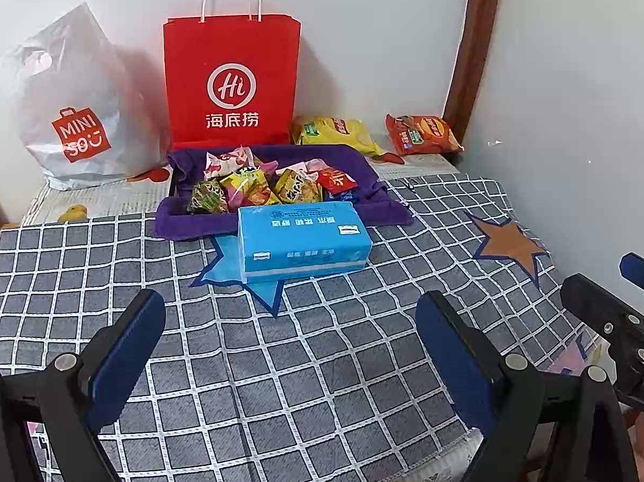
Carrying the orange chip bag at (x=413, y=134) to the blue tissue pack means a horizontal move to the left in the frame.
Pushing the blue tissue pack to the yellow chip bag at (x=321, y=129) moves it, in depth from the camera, farther
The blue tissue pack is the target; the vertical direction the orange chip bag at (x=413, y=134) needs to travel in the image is down.
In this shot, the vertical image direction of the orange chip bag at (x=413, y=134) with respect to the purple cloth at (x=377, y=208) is up.
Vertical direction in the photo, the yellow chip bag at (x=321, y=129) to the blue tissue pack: down.
